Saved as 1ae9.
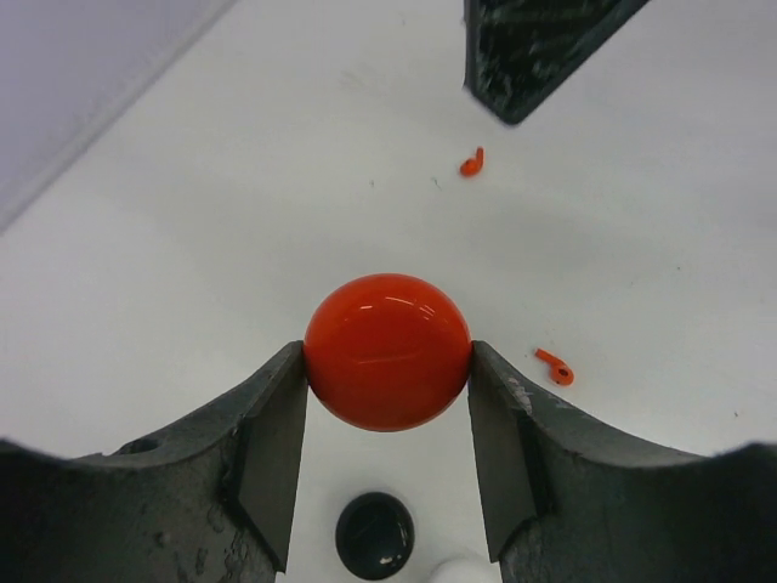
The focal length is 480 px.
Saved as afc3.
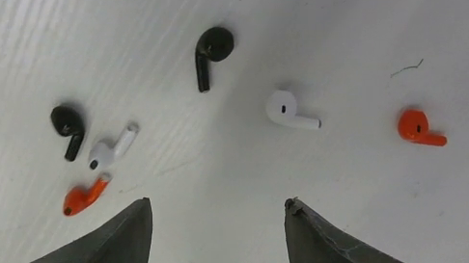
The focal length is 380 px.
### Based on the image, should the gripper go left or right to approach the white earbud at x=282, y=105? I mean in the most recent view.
right

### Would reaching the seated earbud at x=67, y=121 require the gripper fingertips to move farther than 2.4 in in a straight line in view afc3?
yes

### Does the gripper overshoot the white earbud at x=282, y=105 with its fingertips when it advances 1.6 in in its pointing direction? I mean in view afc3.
no

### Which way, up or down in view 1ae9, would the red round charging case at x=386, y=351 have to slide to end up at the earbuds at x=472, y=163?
up

